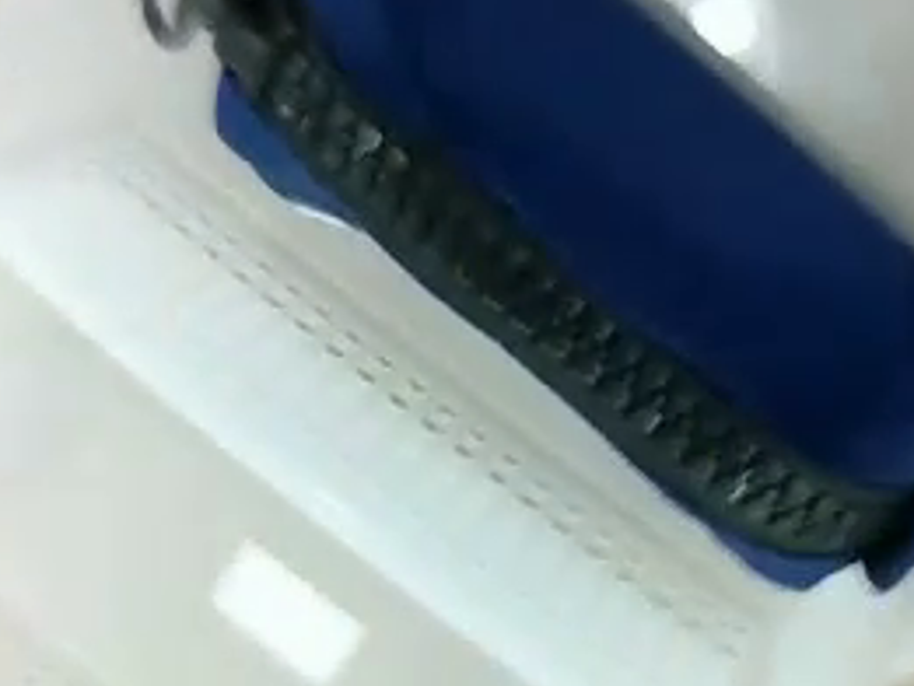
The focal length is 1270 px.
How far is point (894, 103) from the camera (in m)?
0.323
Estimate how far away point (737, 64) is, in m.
0.330
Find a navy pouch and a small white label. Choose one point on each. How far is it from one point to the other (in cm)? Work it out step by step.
Navy pouch: at (442, 78), depth ≈ 27.3 cm
Small white label: at (264, 600), depth ≈ 43.5 cm
Gap across the image ≈ 16.9 cm
Depth gap = 43.5 - 27.3 = 16.2 cm
Straight-line distance = sqrt(gap across the image^2 + depth gap^2) = sqrt(16.9^2 + 16.2^2) = 23.4 cm
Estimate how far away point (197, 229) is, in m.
0.369
